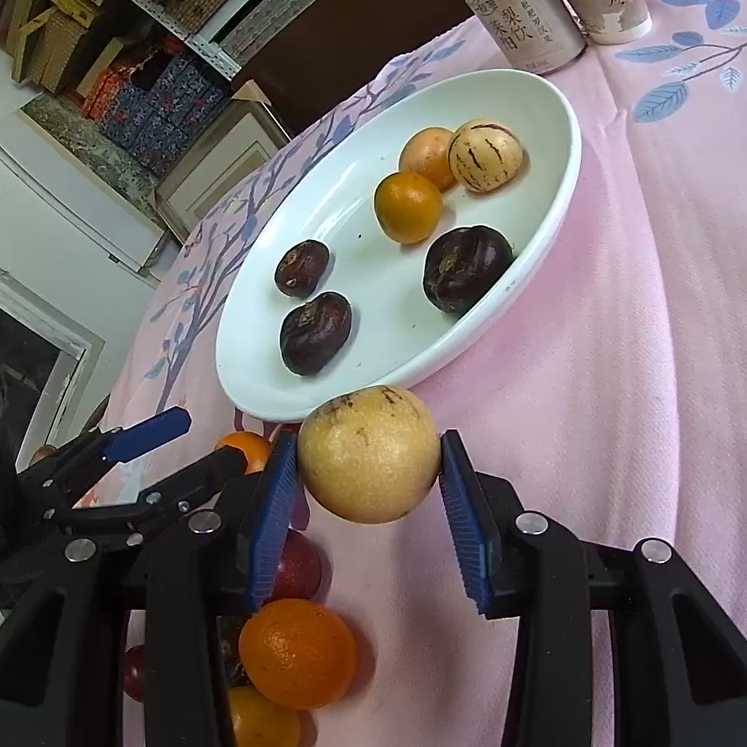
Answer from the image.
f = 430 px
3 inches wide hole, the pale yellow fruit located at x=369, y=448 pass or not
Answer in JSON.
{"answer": true}
